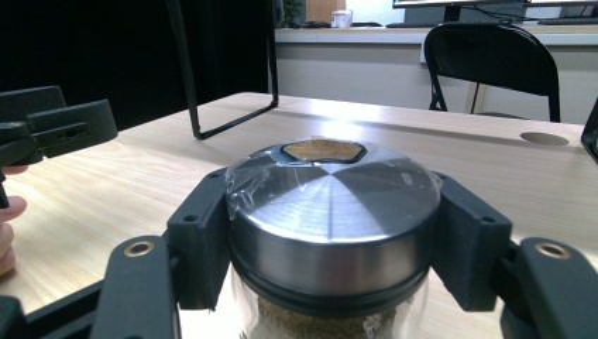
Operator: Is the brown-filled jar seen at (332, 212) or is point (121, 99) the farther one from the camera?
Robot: Point (121, 99)
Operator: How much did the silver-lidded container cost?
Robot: Can't tell from the photo.
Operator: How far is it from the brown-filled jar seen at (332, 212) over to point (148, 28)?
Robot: Roughly 1.60 meters
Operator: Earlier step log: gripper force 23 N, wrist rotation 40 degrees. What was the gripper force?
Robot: The gripper force was 23 N.
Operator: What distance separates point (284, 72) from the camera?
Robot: Roughly 1.83 meters
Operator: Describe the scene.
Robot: Black gripper jaws are closed around the shiny silver lid of a clear container with brown contents, on a light wood table. A black-framed stand is behind it on the left, with part of a hand and a black device at the left edge. A black folding chair and a desk are in the background.
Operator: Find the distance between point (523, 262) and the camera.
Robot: Roughly 0.06 meters
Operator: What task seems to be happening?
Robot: A gripper seems to be grasping a container by its silver lid.
